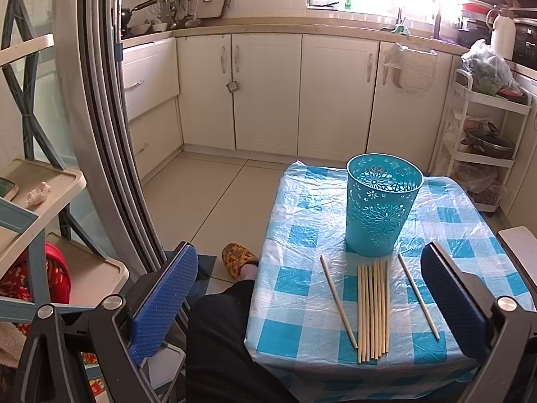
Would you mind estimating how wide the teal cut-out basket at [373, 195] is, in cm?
11.0 centimeters

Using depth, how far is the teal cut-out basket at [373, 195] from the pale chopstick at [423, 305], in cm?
20.5 centimeters

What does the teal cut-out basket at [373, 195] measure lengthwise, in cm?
18.8 centimeters

